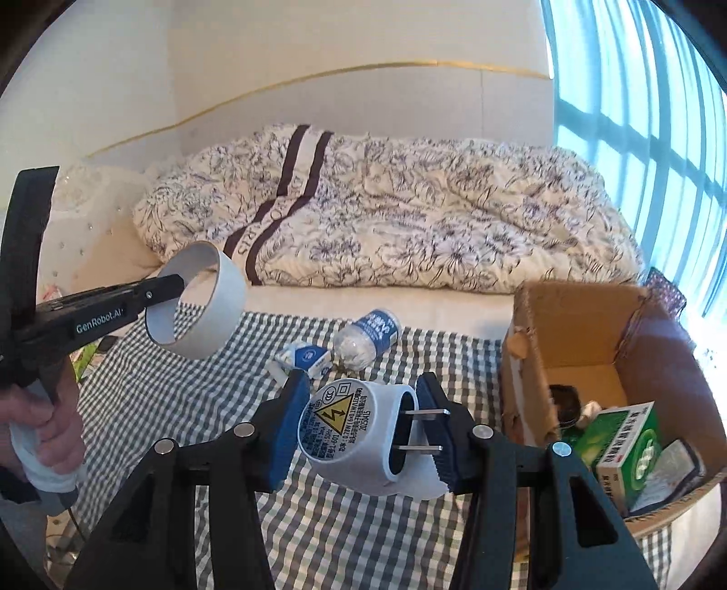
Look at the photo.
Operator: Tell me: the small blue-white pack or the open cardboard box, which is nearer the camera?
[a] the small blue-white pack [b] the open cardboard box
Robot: [b] the open cardboard box
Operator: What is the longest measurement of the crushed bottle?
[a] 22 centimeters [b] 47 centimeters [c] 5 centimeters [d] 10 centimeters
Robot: [d] 10 centimeters
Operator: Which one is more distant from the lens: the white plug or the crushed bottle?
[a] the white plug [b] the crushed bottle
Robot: [b] the crushed bottle
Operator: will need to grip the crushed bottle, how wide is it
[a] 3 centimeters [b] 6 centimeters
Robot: [b] 6 centimeters
